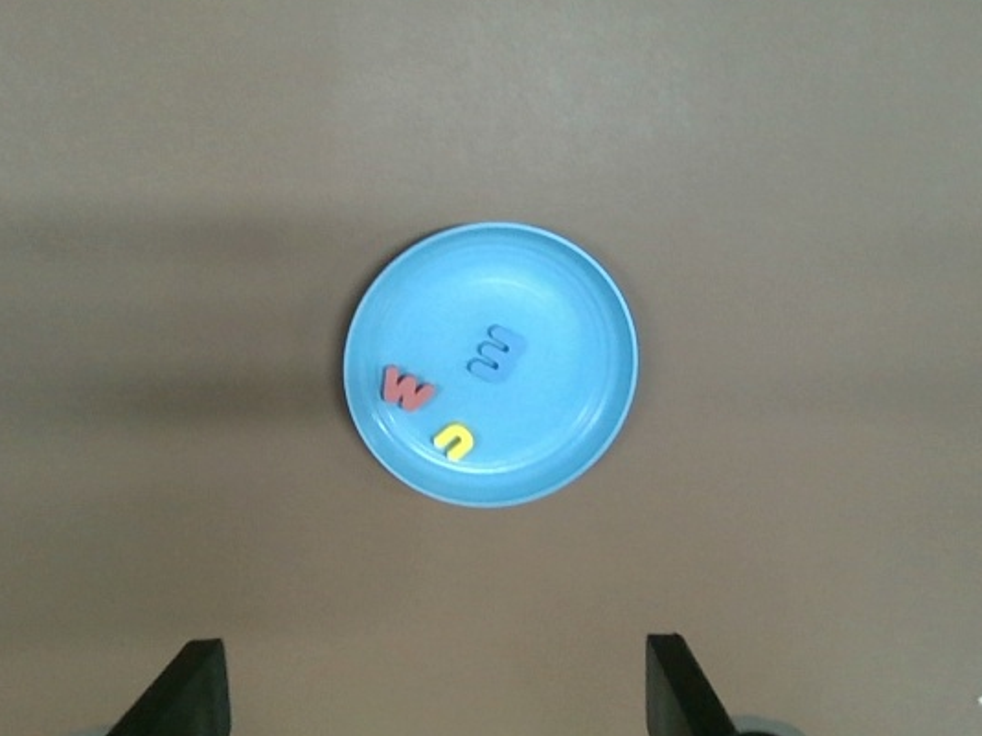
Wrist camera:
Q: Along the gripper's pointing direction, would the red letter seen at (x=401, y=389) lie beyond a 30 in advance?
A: Nope
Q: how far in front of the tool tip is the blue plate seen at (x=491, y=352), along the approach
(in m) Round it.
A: 0.33
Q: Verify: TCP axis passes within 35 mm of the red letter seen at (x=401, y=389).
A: Nope
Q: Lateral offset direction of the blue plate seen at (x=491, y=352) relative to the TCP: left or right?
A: right
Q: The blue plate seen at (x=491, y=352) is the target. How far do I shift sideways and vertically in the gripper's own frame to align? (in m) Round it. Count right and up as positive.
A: [0.02, 0.05]
